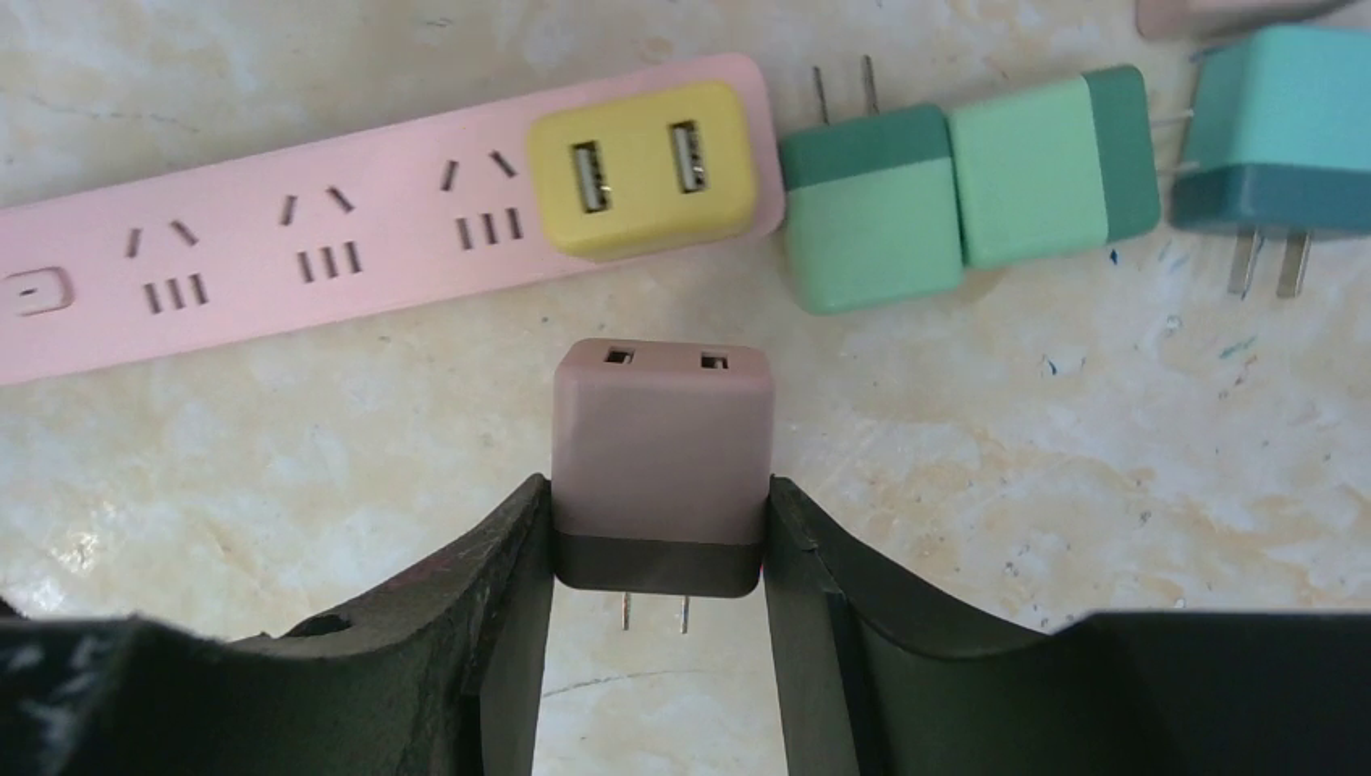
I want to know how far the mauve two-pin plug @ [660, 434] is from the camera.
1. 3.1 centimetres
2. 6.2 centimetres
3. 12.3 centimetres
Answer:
3
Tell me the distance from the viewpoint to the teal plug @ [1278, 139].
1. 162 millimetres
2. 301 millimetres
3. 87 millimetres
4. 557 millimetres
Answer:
1
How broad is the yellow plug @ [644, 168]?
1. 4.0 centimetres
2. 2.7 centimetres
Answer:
2
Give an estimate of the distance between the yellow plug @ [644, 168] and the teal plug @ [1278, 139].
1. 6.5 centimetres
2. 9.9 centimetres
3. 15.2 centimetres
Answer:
3
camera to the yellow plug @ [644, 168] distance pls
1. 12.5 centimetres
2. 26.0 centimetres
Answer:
1
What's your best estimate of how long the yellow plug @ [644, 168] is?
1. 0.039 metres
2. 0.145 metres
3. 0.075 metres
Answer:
1
